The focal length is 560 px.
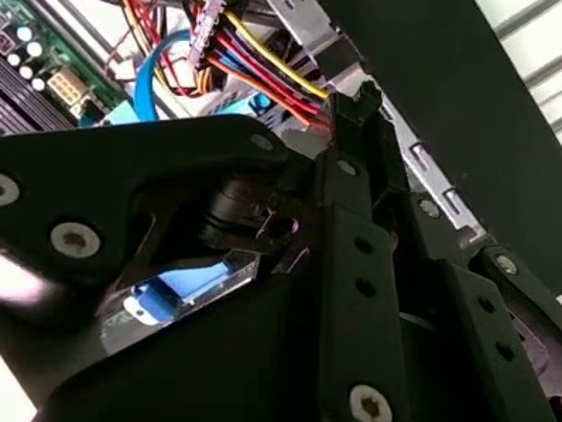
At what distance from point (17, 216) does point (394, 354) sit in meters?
0.051

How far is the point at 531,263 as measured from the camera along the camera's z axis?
0.202m

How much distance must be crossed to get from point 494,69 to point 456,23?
0.064 feet

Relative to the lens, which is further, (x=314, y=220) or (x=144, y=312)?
(x=144, y=312)

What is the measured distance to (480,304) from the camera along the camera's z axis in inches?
3.70

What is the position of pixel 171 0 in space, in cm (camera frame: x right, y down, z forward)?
(-5.1, -9.9, 26.0)

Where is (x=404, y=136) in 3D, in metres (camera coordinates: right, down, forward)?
(0.041, -0.025, 0.181)

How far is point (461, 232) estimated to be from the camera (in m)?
0.203

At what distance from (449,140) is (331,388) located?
12.9 cm

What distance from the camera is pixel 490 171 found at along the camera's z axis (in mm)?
182

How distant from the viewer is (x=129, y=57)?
331 millimetres

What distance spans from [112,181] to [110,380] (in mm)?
31

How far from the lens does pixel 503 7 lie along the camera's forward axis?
1.044 ft

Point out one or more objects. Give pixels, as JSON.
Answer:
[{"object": "coloured cables", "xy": [242, 51]}]

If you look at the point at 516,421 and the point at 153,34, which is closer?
the point at 516,421

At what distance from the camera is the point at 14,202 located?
0.073 m

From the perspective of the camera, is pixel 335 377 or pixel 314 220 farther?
pixel 314 220

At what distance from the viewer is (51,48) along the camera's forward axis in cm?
32.6
